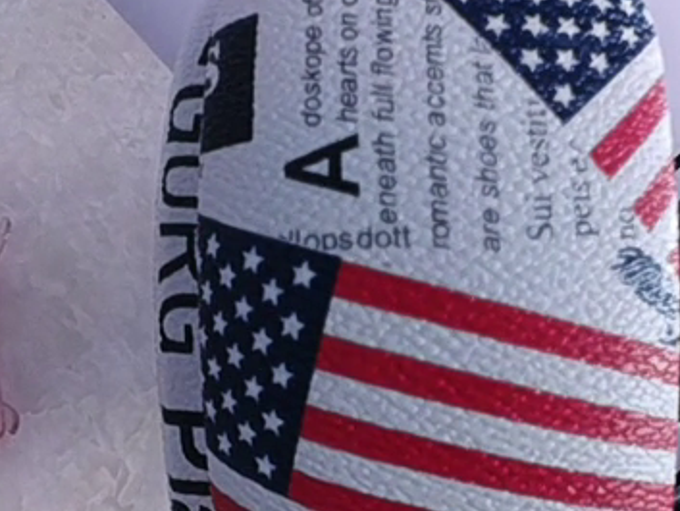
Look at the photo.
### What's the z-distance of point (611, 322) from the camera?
I'd say 6.9 centimeters.

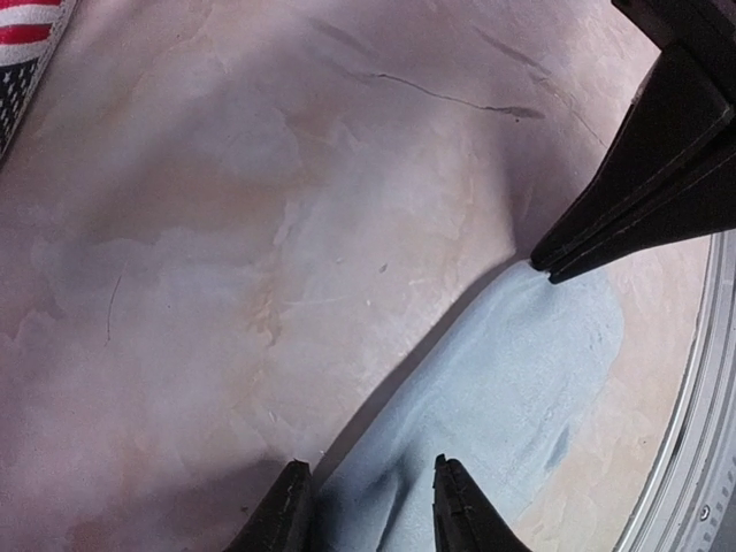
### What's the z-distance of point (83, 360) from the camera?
I'd say 8.2 centimeters.

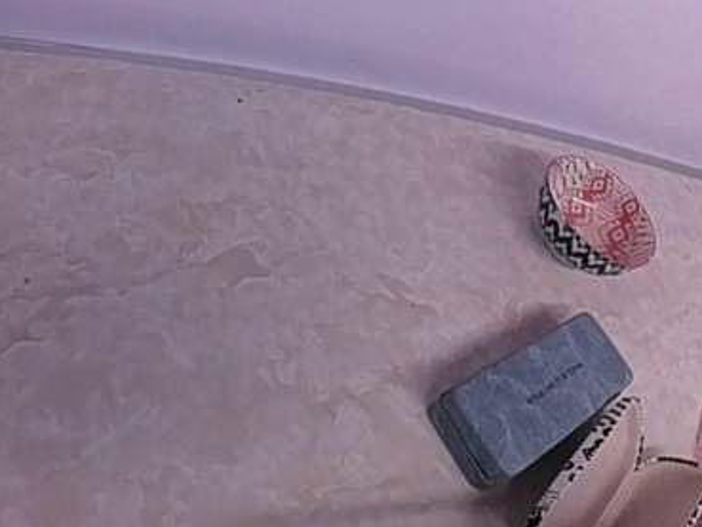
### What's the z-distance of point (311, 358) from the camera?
I'd say 41.0 centimeters.

